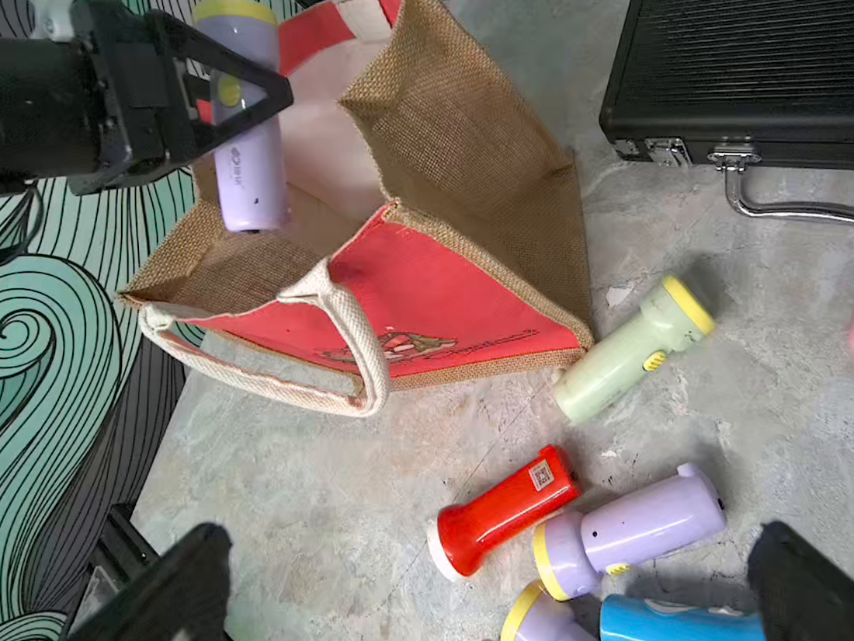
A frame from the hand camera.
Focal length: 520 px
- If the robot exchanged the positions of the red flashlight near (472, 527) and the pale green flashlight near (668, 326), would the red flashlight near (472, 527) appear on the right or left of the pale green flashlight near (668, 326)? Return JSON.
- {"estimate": "right"}
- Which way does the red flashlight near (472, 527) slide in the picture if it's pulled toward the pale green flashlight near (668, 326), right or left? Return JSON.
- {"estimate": "right"}
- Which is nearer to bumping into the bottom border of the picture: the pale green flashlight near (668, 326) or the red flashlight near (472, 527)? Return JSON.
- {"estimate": "the red flashlight"}
